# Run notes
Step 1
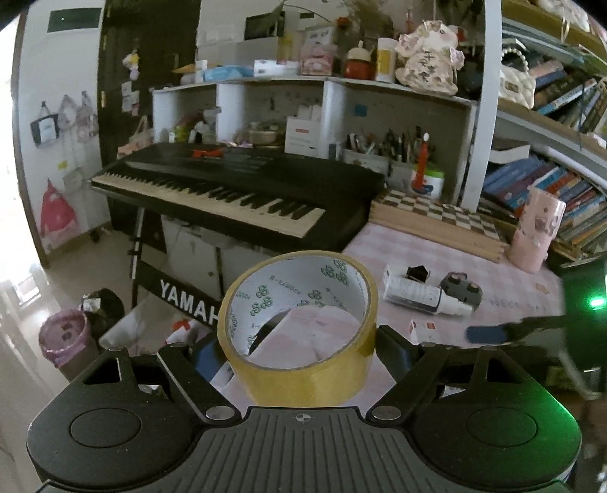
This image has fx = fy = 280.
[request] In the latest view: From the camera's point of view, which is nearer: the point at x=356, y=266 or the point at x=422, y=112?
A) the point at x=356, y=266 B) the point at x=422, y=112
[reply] A
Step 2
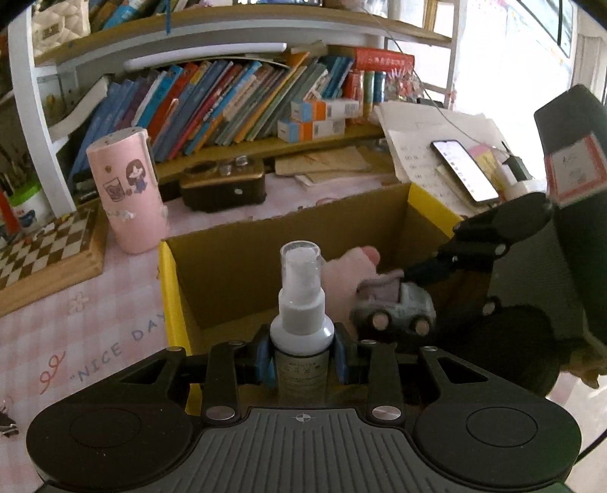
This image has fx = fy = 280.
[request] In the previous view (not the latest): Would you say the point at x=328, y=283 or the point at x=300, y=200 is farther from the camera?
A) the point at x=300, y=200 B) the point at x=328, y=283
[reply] A
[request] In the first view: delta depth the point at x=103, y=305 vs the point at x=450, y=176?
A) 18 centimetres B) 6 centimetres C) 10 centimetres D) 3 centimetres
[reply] A
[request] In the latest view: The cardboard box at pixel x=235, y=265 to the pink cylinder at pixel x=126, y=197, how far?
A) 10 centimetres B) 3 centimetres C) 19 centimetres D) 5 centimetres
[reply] C
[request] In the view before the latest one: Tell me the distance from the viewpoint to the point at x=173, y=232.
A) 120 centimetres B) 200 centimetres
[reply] A
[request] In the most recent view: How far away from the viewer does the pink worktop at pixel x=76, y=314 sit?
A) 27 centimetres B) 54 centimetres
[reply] A
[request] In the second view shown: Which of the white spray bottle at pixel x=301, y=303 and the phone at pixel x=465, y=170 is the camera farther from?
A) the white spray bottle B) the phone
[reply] B
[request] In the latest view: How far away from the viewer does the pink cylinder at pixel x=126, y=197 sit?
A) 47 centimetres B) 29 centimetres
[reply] B
